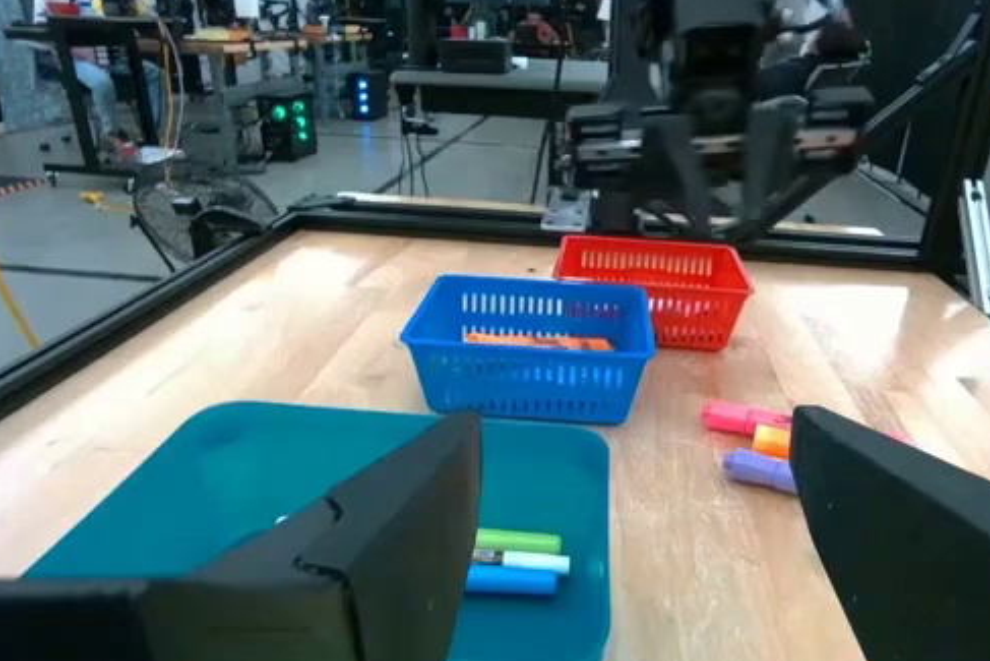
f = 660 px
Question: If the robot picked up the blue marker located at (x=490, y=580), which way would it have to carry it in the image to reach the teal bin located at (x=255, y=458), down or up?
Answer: up

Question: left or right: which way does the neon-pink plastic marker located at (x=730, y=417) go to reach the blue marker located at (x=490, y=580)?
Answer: left

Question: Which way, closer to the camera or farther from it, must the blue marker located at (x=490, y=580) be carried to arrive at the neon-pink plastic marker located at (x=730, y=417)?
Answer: farther

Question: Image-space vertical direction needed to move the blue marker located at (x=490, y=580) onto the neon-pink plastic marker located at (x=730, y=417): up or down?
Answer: up

